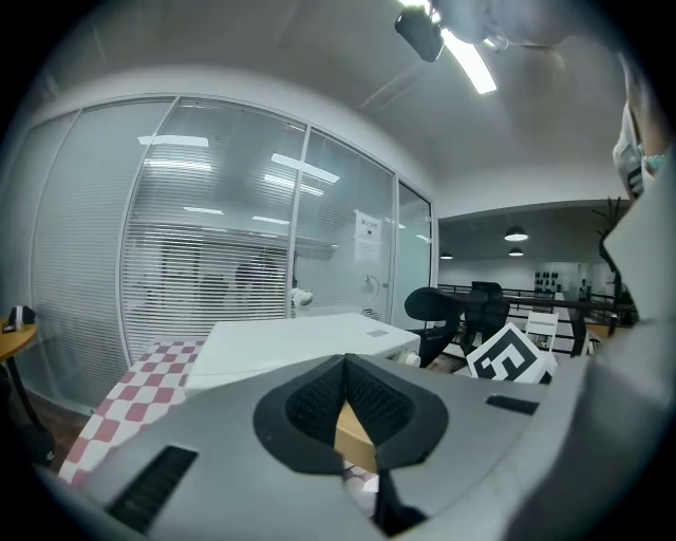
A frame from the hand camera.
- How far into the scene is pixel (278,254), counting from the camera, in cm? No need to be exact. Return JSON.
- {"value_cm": 98}
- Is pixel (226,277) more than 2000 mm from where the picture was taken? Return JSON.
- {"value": false}
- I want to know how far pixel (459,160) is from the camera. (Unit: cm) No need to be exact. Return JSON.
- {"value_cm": 177}
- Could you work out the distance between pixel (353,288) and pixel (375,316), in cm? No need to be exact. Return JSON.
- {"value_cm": 41}
